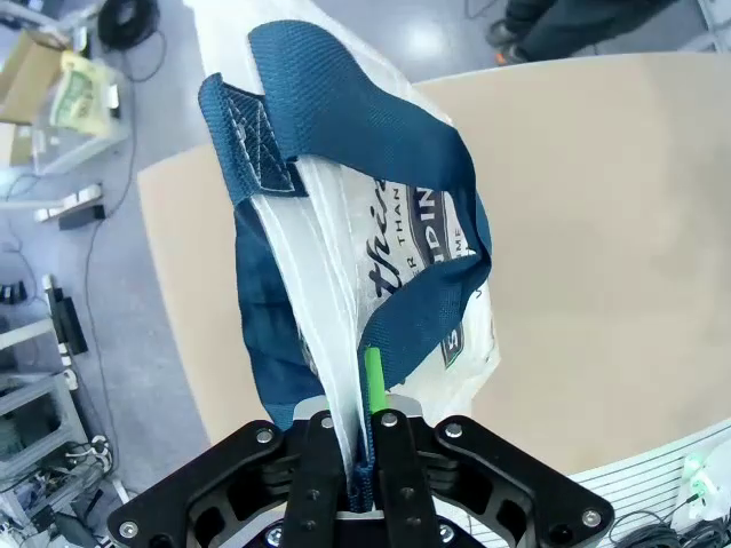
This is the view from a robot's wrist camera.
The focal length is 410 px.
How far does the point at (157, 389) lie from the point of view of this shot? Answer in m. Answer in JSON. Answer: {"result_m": 1.6}
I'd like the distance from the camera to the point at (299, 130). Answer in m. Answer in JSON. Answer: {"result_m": 0.1}
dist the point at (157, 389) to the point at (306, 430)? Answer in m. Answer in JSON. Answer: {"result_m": 1.8}
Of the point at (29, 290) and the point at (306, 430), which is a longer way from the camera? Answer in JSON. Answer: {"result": "point at (29, 290)"}
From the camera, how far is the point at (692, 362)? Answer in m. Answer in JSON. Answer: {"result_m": 0.5}
